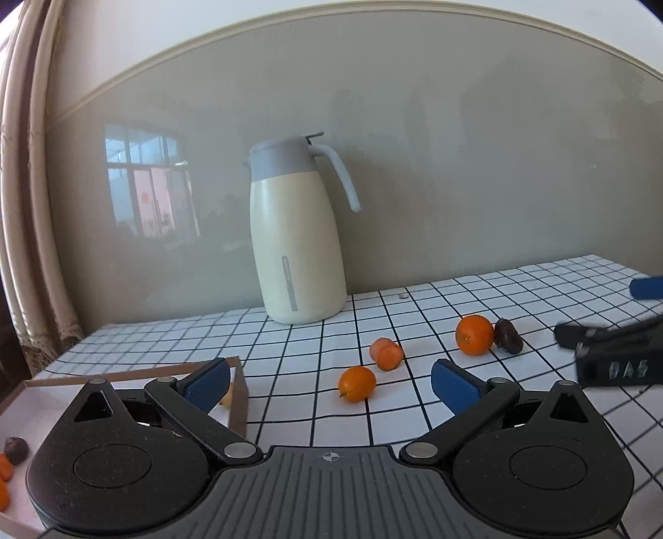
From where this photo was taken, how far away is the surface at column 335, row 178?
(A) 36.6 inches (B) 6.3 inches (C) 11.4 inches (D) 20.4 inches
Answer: D
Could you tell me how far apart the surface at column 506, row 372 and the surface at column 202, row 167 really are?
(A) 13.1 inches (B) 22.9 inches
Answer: B
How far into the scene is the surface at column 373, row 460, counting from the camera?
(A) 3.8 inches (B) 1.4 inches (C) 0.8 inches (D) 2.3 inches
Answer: D
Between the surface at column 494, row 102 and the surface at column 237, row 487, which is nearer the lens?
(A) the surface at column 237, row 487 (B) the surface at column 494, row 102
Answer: A
